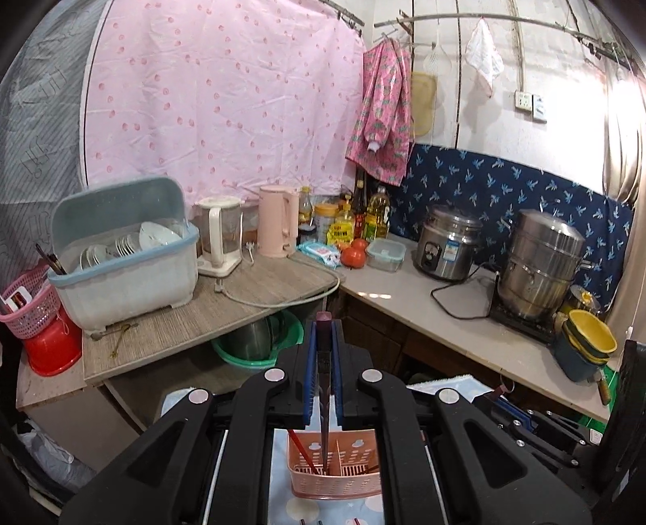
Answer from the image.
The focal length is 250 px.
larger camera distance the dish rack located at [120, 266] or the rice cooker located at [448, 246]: rice cooker
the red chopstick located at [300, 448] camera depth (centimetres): 24.5
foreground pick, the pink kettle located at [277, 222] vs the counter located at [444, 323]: counter
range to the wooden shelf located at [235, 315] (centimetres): 57.3
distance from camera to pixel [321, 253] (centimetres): 93.0
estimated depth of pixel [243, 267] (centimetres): 79.6
